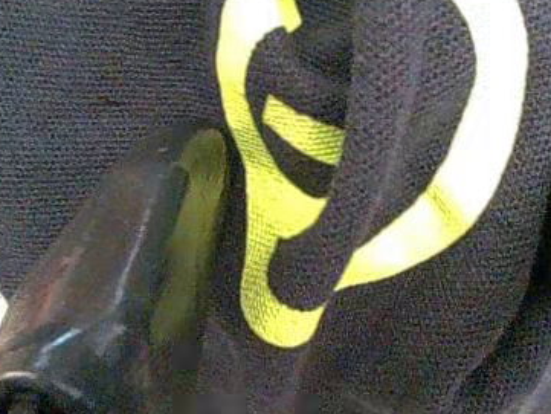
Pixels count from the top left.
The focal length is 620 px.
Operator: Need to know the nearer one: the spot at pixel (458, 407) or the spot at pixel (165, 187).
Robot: the spot at pixel (165, 187)
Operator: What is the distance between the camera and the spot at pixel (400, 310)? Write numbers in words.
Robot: nine centimetres
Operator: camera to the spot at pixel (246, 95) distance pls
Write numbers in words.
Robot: nine centimetres
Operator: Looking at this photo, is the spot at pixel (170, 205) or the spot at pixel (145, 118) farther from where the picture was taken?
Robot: the spot at pixel (145, 118)
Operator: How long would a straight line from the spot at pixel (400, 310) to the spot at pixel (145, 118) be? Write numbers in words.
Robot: five centimetres
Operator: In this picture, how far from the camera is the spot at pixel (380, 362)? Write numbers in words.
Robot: ten centimetres
